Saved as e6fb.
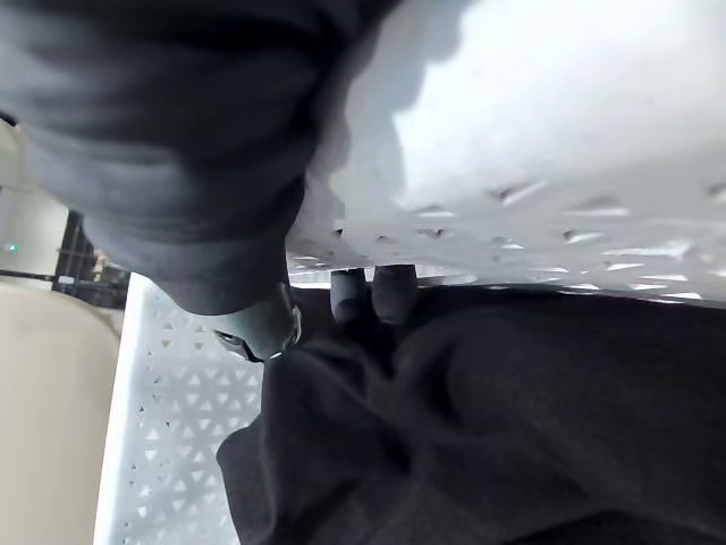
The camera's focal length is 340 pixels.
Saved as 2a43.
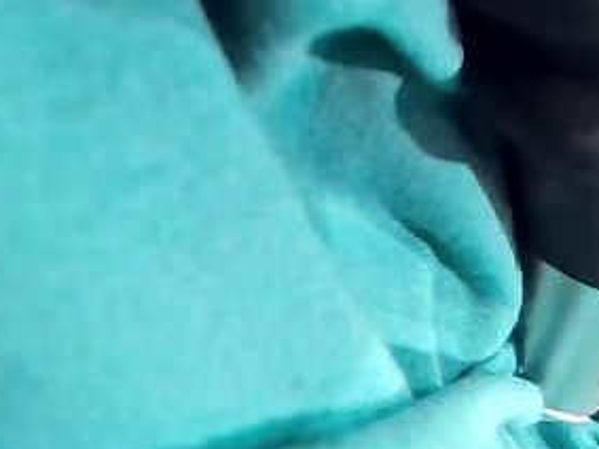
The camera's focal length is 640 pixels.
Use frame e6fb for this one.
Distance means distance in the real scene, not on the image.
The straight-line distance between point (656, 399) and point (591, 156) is 0.080 m.
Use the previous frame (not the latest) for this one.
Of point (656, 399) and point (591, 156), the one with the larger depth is point (656, 399).
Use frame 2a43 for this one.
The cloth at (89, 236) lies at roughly 0.090 m from the camera.
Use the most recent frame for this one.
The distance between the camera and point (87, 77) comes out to 0.091 m.
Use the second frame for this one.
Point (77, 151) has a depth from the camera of 0.091 m.
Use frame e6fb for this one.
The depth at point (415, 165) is 0.062 m.
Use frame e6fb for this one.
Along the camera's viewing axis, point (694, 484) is 0.078 m out.
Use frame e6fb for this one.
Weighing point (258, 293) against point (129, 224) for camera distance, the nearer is point (129, 224).
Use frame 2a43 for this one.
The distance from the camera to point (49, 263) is 0.089 m.
